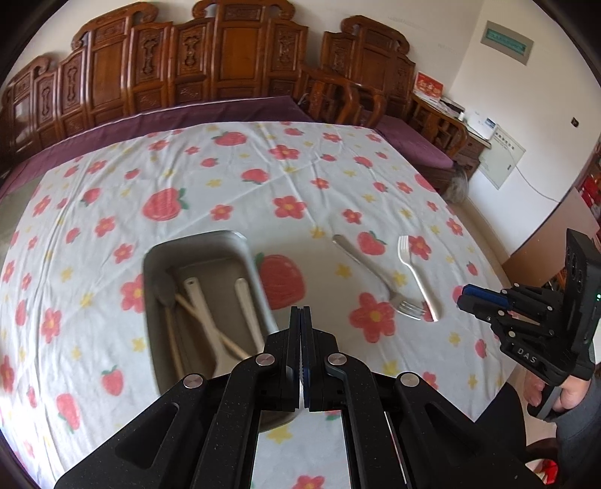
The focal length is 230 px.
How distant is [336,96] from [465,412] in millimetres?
1027

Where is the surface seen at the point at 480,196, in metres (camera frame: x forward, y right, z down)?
(1.386, 1.446, -0.476)

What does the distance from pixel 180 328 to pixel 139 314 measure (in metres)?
0.060

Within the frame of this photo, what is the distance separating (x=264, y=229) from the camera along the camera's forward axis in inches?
13.18

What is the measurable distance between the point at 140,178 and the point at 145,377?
36.0 cm

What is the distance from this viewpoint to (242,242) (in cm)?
25.4

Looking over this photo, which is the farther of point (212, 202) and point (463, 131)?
point (463, 131)

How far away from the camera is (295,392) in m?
0.069

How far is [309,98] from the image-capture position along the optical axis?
916 mm

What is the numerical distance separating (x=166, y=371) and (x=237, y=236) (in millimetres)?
165

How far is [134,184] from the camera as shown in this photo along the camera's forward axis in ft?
1.120

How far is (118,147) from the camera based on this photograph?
40.5 cm

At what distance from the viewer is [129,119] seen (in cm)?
71.8

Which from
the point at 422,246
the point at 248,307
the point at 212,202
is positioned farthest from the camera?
the point at 422,246

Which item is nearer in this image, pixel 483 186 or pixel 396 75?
pixel 396 75

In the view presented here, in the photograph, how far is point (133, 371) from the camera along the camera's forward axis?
0.184 meters

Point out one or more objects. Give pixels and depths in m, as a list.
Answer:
- table (285,180): 0.411 m
- wooden armchair (338,97): 0.761 m
- dark utensil (165,289): 0.245 m
- metal fork (376,275): 0.324 m
- grey metal tray (158,260): 0.231 m
- white plastic fork (416,271): 0.343 m

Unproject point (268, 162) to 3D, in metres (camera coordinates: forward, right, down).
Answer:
(0.438, -0.065, -0.189)
